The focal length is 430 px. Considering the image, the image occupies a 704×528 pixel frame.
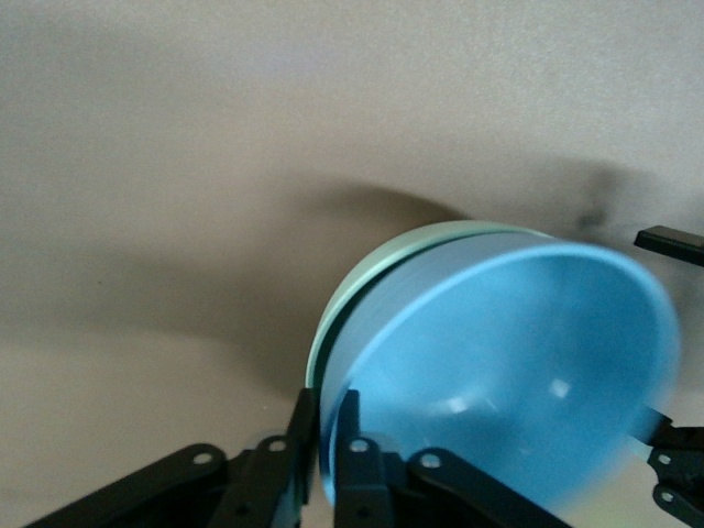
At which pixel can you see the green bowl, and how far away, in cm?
(369, 281), 16.2 cm

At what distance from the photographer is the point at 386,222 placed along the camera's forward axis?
20.4cm

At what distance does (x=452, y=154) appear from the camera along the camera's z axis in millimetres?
193

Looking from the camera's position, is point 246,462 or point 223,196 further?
point 223,196

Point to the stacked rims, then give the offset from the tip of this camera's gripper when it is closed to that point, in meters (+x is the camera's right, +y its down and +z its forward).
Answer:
(327, 413), offset (0.001, -0.017, -0.031)

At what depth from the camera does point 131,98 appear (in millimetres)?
168

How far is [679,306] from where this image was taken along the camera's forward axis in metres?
0.248

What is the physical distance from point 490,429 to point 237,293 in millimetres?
135

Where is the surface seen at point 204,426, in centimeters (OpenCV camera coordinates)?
(-8.8, 9.2, 24.7)

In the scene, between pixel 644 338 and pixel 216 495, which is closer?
pixel 216 495

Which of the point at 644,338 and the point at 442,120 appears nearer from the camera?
the point at 644,338

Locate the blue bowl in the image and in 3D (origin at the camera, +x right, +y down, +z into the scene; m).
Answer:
(517, 363), at (0.071, 0.042, 0.187)

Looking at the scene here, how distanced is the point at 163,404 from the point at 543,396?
0.646 feet

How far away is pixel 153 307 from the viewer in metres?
0.210

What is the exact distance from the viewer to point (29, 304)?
201mm

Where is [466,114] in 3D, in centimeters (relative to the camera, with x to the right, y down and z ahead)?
(4.9, -6.7, 18.6)

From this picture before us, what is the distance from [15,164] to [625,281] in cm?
24.3

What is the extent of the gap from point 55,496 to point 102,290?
15.2cm

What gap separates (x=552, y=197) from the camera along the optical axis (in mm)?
208

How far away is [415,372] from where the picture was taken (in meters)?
0.188
